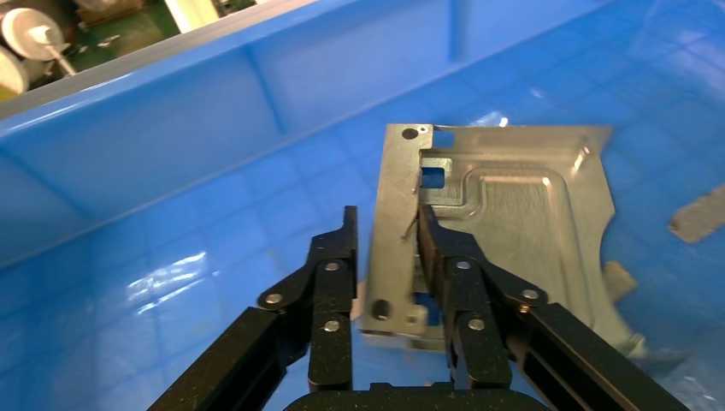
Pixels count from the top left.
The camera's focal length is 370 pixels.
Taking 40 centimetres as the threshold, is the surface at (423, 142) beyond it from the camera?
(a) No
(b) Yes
(a) No
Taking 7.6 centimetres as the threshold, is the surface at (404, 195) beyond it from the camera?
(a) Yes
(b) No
(a) Yes
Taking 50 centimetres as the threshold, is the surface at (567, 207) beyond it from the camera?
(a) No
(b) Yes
(a) No
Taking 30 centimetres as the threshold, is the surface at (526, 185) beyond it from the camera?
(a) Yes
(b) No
(b) No
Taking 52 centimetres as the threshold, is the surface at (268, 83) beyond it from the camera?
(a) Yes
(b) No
(b) No
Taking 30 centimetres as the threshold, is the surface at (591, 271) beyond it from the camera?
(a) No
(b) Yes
(a) No
